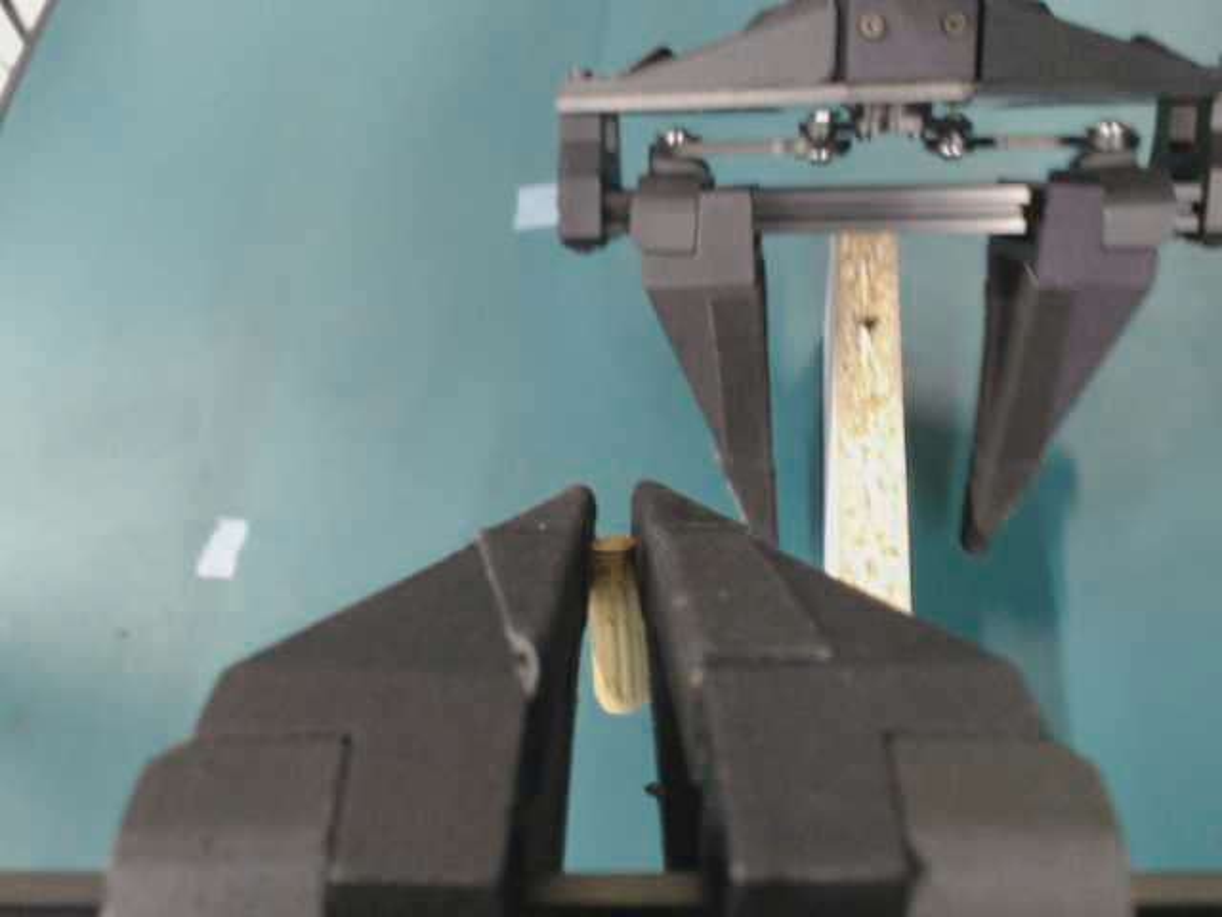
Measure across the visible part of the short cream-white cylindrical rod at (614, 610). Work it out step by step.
Physical span ≈ 2.3 cm
Edge pixels: (608, 538), (624, 713)
Span in pixels = sqrt((624 - 608)^2 + (713 - 538)^2) = 176 px
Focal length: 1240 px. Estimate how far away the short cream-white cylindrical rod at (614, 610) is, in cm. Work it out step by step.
Distance = focal length * physical span / span in pixels = 1240 * 2.3 / 176 = 16.2 cm
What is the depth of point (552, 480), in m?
0.347
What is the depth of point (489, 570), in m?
0.117
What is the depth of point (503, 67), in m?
0.444
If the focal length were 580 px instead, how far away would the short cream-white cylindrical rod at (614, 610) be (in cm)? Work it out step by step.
Distance = focal length * physical span / span in pixels = 580 * 2.3 / 176 = 7.6 cm
